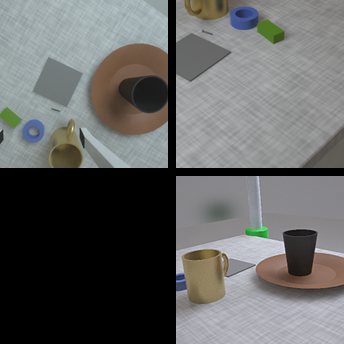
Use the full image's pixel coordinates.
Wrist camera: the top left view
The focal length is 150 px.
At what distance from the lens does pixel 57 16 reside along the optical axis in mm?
360

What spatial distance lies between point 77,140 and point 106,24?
280mm

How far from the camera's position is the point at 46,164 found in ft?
1.286

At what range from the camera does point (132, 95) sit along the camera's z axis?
311 millimetres

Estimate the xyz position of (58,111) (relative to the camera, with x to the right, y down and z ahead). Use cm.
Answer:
(-6.4, 6.7, 38.0)

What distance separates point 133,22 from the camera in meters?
0.394

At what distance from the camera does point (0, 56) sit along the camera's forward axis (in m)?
0.345

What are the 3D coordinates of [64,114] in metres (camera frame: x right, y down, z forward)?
(-0.050, 0.078, 0.387)

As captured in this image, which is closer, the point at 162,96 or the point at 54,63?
the point at 162,96

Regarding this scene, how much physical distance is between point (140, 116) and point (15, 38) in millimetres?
363

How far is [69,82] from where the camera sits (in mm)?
378

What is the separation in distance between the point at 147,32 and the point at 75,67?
19.2cm

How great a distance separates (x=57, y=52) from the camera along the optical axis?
14.49 inches

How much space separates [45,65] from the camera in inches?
14.31

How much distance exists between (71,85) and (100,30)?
15.1 centimetres
